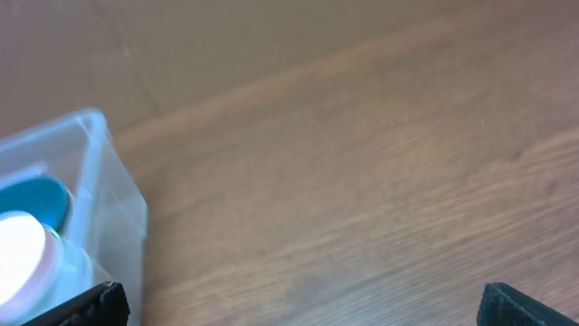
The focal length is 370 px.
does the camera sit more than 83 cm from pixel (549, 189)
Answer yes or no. no
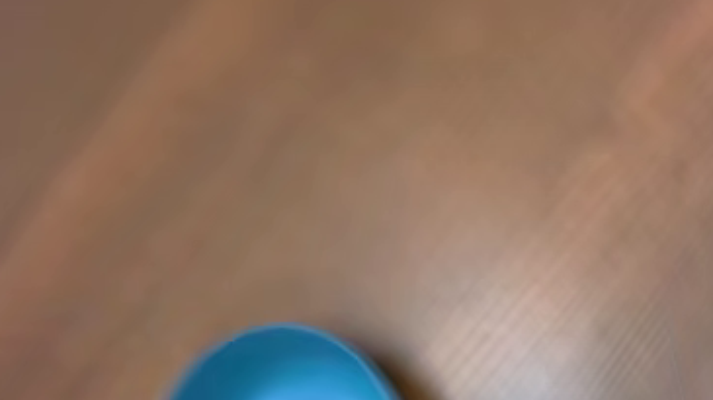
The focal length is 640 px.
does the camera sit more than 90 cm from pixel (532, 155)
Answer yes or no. no
